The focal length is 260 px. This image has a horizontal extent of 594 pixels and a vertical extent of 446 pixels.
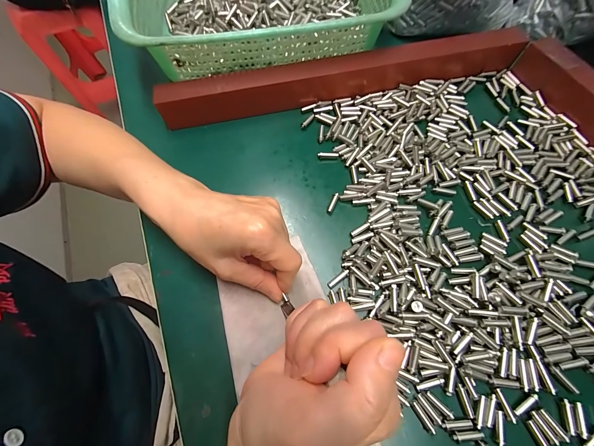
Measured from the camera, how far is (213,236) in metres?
0.18

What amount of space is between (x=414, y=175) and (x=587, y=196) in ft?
0.52

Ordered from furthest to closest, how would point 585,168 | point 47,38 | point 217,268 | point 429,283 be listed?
point 47,38, point 585,168, point 429,283, point 217,268

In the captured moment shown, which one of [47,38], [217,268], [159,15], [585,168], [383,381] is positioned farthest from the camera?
[47,38]

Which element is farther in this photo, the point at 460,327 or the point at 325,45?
the point at 325,45

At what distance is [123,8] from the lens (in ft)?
0.84

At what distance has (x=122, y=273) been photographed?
40.5 cm

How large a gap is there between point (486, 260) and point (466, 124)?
0.496 feet

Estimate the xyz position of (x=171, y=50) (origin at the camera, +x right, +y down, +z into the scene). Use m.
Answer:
(-0.121, -0.167, 0.254)

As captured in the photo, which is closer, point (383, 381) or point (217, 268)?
point (383, 381)

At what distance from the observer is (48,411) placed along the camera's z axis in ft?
0.56

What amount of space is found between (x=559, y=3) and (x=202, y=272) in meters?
0.47

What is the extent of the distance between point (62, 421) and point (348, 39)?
1.307ft

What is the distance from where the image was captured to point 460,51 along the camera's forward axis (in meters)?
0.28

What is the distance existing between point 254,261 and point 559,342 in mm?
237

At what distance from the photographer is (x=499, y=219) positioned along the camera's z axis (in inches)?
9.31

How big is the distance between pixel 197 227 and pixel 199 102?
0.15 m

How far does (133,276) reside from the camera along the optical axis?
40.8 cm

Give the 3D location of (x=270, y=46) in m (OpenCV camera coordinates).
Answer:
(-0.027, -0.179, 0.266)

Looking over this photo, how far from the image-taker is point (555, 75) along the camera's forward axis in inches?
10.58

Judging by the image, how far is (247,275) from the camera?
19.8 cm

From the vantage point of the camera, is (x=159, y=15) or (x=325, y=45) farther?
(x=159, y=15)

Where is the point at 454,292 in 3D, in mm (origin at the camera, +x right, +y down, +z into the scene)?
(126, 55, 210)
